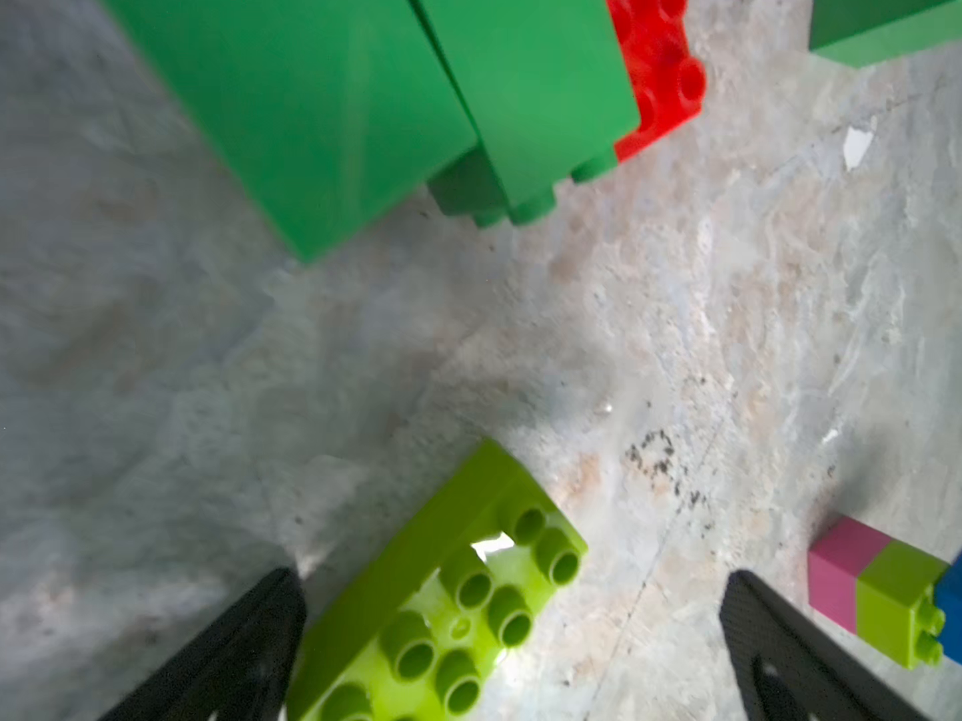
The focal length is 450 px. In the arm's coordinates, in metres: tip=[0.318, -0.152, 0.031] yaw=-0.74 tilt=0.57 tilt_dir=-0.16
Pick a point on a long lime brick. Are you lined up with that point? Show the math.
Long lime brick: at (453, 601)
Where the gripper would land: (502, 571)
Offset right in the picture ≈ -0.011 m
Offset up in the picture ≈ -0.002 m
Picture right, in the arm's axes = (cos(yaw), sin(yaw)) = (cos(-0.74), sin(-0.74)) = (0.738, -0.674)
Picture up, in the arm's axes = (-sin(yaw), cos(yaw)) = (0.674, 0.738)
Move = offset right * picture right + offset up * picture up = -0.011 * (0.738, -0.674) + (-0.002) * (0.674, 0.738) = (-0.009, 0.006) m
Target = tip + move = (0.318, -0.152) + (-0.009, 0.006) = (0.309, -0.146) m
Length of the move = sqrt((-0.009)^2 + 0.006^2) = 0.011 m
Lined up (within 0.02 m)? 0.011 < 0.02, so yes
